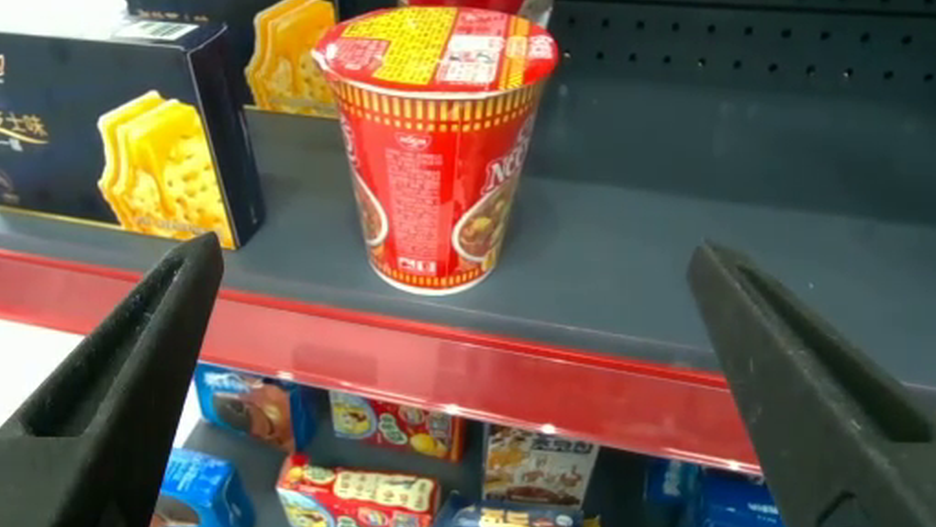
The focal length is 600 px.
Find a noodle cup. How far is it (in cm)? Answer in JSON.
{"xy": [441, 145], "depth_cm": 22.2}
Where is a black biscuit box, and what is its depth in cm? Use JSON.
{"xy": [96, 127], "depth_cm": 27.9}
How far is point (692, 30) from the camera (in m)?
0.411
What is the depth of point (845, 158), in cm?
35.2
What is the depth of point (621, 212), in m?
0.322
